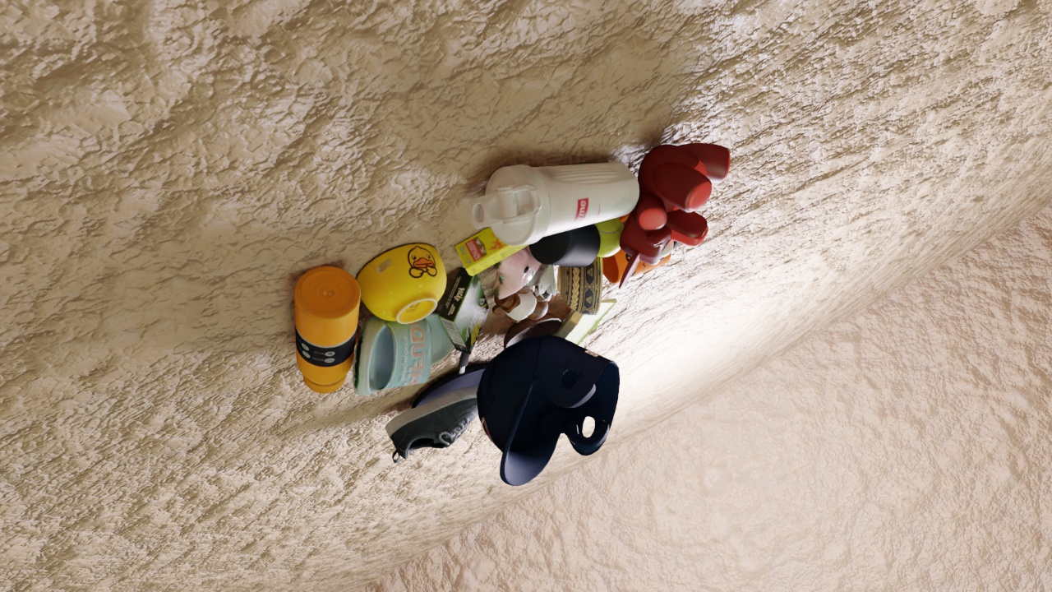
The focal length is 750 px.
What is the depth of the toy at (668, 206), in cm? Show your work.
Opposite edges: (659, 145), (621, 286)
Real span parallel to the image plane ≈ 20.2 cm
Span in pixels = √((659 - 621)² + (286 - 145)²) = 146 px
Distance = focal length · real span / span in pixels = 750 · 20.2 / 146 = 103.8 cm
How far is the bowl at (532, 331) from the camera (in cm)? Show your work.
Opposite edges: (504, 338), (562, 321)
Real span parallel to the image plane ≈ 10.9 cm
Span in pixels = √((562 - 504)² + (338 - 321)²) = 60 px
Distance = focal length · real span / span in pixels = 750 · 10.9 / 60 = 136.2 cm
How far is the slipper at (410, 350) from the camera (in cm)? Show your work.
Opposite edges: (356, 350), (453, 349)
Real span parallel to the image plane ≈ 13.6 cm
Span in pixels = √((453 - 356)² + (350 - 349)²) = 97 px
Distance = focal length · real span / span in pixels = 750 · 13.6 / 97 = 105.2 cm
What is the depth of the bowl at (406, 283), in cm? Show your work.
Opposite edges: (356, 280), (446, 280)
Real span parallel to the image plane ≈ 11.7 cm
Span in pixels = 446 - 356 = 90 px
Distance = focal length · real span / span in pixels = 750 · 11.7 / 90 = 97.5 cm
